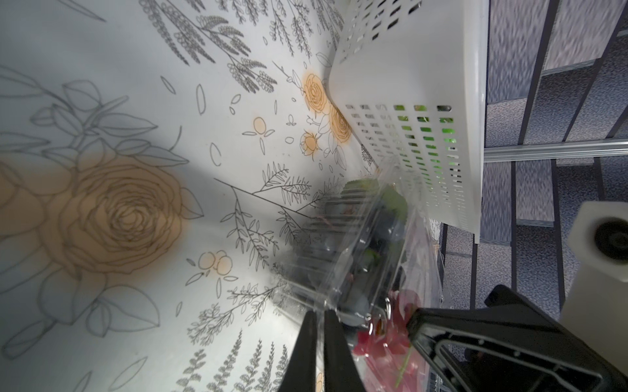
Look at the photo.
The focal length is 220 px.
How far ahead of the fingertips is the basket near <409, 74>, measured along the gripper's pointing direction? Reply in plain English.
Still 3.1 inches.

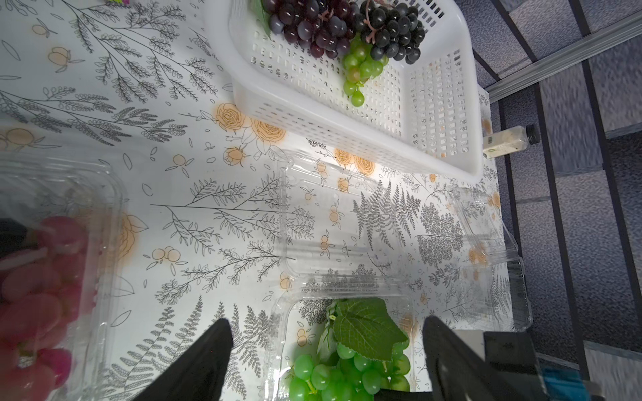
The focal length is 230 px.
How far ahead of the fingertips is the green leaf near <366, 330>, measured along the gripper's pointing direction? Reply in plain English.
Still 3.0 inches.

